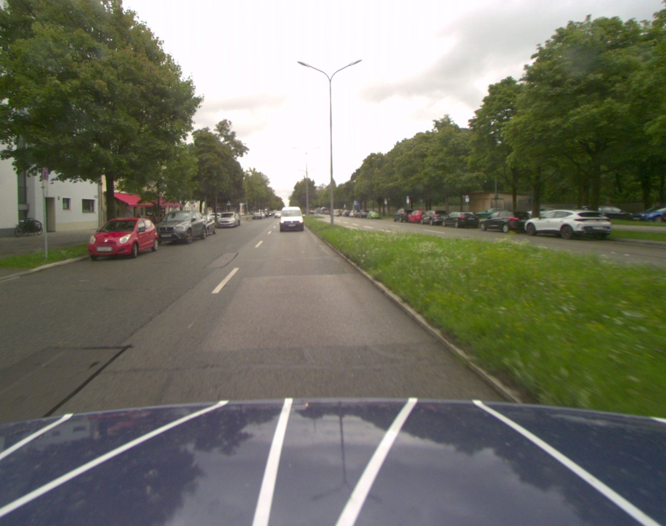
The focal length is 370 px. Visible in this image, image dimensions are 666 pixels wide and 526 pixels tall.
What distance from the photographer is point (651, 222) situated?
29.8 metres

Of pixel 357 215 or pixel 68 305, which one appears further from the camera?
pixel 357 215

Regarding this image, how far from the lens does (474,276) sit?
7.16 meters

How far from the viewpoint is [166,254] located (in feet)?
47.5

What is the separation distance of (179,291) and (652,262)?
566 inches

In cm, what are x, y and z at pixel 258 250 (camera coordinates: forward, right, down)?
(1520, -321, -55)

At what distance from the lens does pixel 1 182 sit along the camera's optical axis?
1802 centimetres

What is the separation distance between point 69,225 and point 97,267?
1742 centimetres

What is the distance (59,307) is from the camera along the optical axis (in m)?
6.51

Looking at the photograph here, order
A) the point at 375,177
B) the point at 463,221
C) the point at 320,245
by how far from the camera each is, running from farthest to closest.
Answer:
the point at 375,177 > the point at 463,221 > the point at 320,245

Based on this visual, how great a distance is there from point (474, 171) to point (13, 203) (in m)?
32.1

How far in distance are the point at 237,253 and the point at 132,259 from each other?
376cm

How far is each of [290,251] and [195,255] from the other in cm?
386

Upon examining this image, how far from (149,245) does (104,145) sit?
19.6 feet

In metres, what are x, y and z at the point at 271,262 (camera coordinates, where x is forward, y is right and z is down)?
(11.84, -2.06, -0.04)

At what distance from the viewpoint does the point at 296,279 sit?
345 inches

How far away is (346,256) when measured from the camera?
1083cm

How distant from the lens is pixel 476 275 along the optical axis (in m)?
6.93

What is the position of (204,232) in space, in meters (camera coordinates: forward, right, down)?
(20.83, -7.70, -1.79)

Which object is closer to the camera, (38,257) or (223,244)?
(38,257)

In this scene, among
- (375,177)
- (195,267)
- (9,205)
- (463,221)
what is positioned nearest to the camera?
(195,267)

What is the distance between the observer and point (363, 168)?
2854 inches

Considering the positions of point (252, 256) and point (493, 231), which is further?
point (493, 231)
